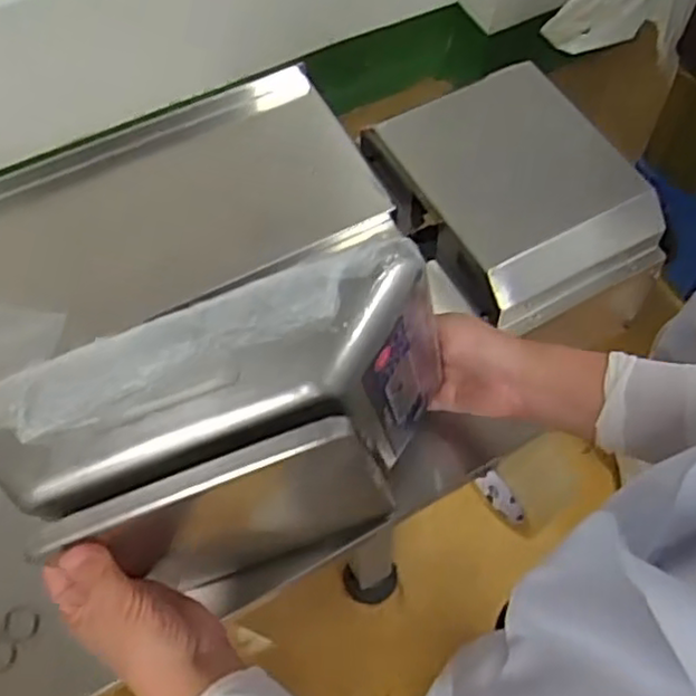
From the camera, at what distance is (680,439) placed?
1.711 feet

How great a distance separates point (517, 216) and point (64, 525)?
496mm

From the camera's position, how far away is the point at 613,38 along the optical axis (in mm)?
1499

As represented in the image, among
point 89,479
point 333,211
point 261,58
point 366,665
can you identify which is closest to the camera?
point 89,479

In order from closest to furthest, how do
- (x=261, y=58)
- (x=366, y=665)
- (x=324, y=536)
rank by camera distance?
(x=324, y=536) < (x=366, y=665) < (x=261, y=58)

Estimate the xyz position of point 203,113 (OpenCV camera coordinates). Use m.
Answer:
(-0.159, -0.260, 0.854)

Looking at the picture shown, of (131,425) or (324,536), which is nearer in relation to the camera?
(131,425)

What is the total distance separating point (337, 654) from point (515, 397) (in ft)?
3.124

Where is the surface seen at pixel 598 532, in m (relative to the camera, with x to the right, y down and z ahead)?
(0.124, 0.091, 0.378)

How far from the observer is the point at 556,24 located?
1.437 m

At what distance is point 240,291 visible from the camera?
44.4 centimetres

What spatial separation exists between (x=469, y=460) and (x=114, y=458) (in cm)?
33.4

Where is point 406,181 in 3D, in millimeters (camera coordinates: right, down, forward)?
(61, -174, 797)

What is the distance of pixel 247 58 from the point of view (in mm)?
1879

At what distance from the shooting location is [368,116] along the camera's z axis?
2.141 metres

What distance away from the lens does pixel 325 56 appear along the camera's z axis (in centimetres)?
195.5

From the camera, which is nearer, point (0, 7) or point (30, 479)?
point (30, 479)

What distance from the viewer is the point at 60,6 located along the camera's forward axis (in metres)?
1.578

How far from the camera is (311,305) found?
0.430m

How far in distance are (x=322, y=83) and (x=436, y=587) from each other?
4.302 feet

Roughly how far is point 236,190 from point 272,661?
892 millimetres

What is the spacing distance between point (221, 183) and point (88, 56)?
115.2 cm
